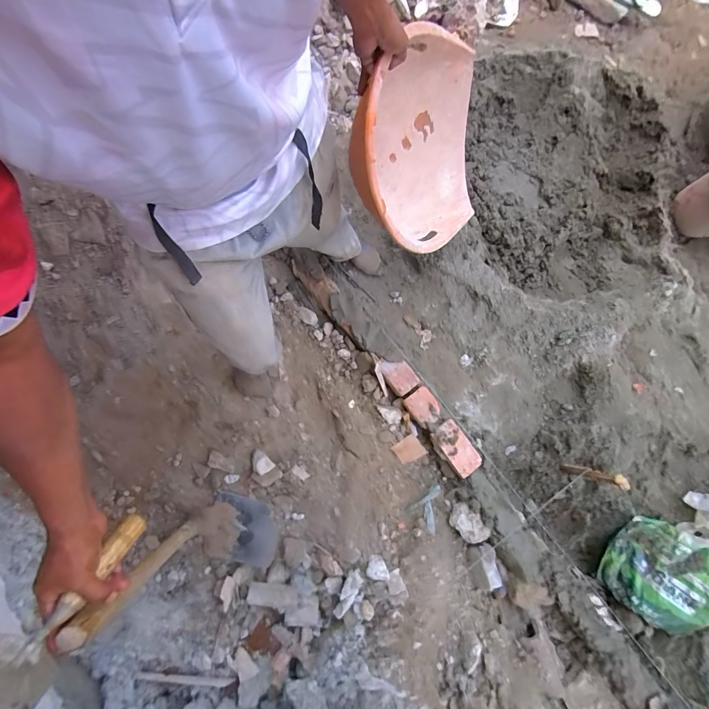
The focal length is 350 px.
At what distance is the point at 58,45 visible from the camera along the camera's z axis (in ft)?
0.593

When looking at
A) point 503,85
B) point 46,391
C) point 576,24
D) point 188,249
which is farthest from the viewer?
point 576,24

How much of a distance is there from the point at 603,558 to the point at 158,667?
4.394 ft

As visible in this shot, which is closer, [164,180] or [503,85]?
[164,180]

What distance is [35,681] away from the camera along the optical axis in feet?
1.324

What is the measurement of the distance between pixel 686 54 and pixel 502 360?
5.712 ft

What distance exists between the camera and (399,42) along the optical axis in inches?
23.13

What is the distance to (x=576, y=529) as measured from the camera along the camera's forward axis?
1169 millimetres

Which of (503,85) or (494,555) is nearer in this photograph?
(494,555)

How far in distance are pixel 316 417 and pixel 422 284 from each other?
606 mm

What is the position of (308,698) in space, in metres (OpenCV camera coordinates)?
(-0.116, 0.876, 0.899)

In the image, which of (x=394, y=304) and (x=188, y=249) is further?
(x=394, y=304)

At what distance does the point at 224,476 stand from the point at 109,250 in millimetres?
837

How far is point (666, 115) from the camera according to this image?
153.6cm

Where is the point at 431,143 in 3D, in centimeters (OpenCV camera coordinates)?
(19.6, -54.0, 90.3)

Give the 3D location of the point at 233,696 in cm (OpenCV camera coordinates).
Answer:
(-31.4, 88.8, 91.9)

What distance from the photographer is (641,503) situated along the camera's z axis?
1127mm

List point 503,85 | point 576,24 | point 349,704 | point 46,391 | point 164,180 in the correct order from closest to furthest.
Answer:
point 164,180
point 46,391
point 349,704
point 503,85
point 576,24

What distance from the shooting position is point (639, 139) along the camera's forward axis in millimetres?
1351

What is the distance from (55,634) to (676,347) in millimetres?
1678

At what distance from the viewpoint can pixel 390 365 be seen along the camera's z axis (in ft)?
3.657

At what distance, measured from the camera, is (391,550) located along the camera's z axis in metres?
1.020

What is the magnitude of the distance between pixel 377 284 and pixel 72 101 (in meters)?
1.140
